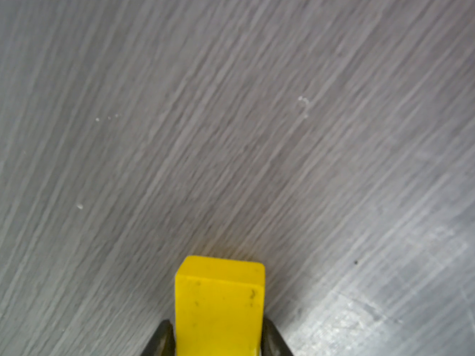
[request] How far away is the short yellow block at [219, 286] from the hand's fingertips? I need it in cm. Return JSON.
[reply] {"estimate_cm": 2.6}
